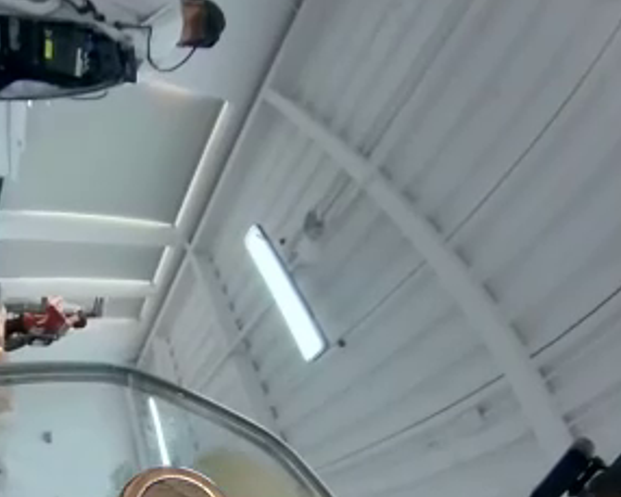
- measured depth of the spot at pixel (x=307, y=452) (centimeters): 233
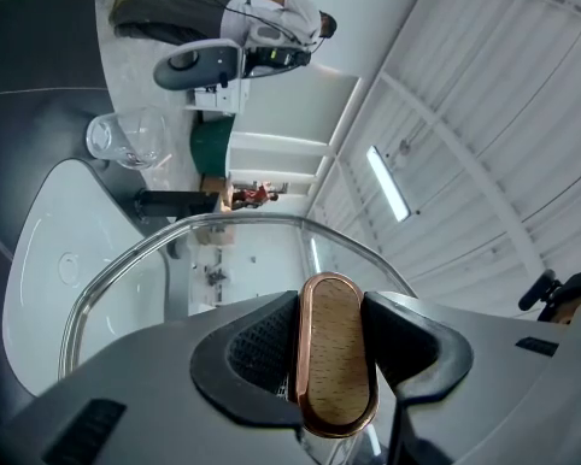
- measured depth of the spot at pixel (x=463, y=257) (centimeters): 132
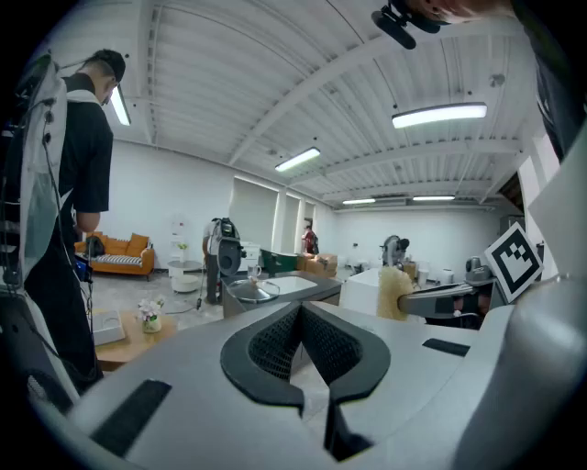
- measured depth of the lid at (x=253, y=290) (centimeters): 73
